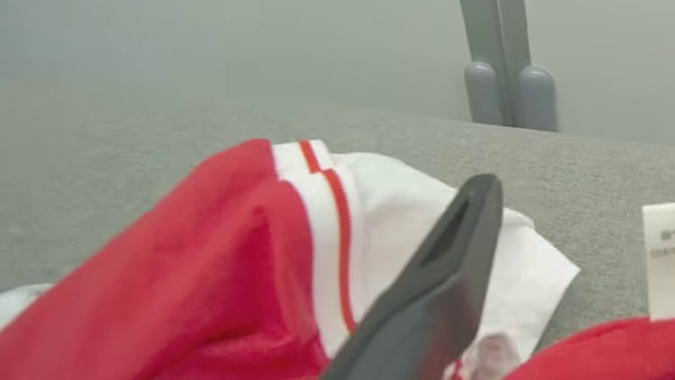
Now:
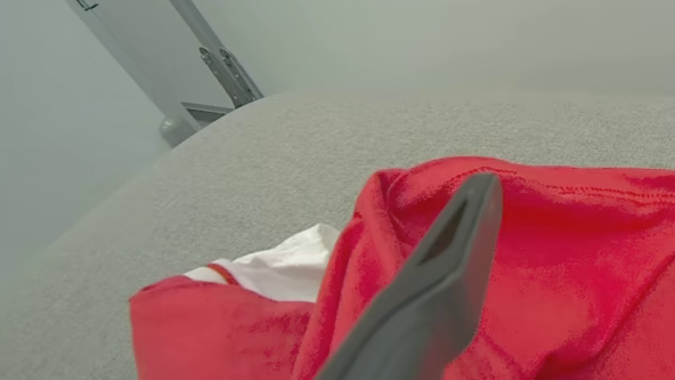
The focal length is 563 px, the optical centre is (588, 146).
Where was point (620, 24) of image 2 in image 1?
[378, 34]
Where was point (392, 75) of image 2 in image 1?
[126, 67]
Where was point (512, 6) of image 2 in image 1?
[263, 3]
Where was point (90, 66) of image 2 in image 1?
out of view
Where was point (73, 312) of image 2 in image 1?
out of view
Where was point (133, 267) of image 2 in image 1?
out of view
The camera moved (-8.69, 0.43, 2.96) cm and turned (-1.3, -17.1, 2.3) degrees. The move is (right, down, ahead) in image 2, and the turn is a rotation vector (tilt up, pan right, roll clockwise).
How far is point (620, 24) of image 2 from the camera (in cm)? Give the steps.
In image 1: (378, 34)
Lens distortion: small
Corrected for the turn = (378, 34) rotated by (1.3, 17.1, -2.3) degrees = (550, 33)
Disparity in x = 550 - 620 = -70 px
Pixels from centre = 550 - 588 = -38 px
Depth = (focal length × move right - pixels from centre × move ahead) / disparity = (563 × (-8.69) - (-38) × 2.96) / (-70) = (-4892.47 - (-112.48)) / (-70) = -4779.99 / (-70) = 68.3 cm
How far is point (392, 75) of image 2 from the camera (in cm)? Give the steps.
In image 1: (126, 67)
Lens distortion: too large to triangulate
Estimated depth ≈ 92.4 cm
